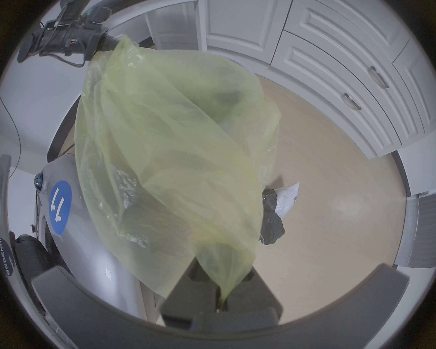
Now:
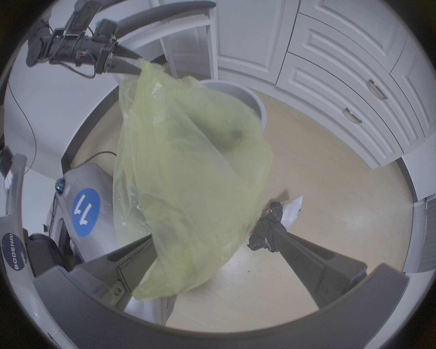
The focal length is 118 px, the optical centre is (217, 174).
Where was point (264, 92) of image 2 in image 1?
[258, 73]
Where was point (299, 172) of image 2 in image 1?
[295, 157]
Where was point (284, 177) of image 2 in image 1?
[279, 162]
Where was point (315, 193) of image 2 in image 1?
[312, 180]
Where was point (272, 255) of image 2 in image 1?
[266, 248]
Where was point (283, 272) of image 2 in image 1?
[277, 263]
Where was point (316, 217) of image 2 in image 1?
[312, 205]
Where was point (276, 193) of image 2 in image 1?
[270, 179]
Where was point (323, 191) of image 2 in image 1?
[320, 178]
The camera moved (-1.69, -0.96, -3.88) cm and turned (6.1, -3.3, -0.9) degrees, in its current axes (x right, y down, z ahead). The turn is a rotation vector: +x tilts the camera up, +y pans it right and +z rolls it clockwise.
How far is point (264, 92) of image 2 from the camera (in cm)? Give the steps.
Same point in image 1: (258, 73)
Lens distortion: too large to triangulate
Estimated depth ≈ 54.3 cm
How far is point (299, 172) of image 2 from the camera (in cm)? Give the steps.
Same point in image 1: (295, 157)
Lens distortion: too large to triangulate
Estimated depth ≈ 40.9 cm
